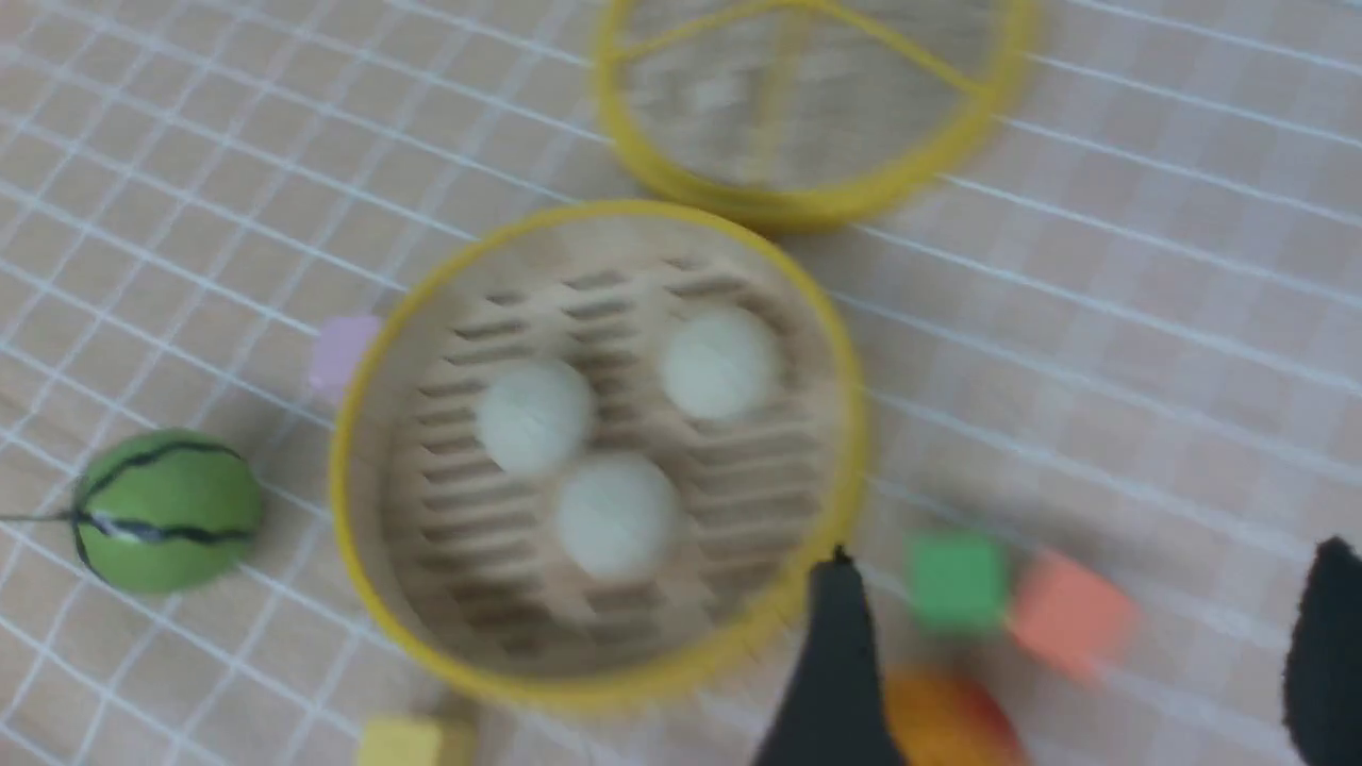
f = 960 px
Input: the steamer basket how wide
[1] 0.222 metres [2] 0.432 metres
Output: [1]
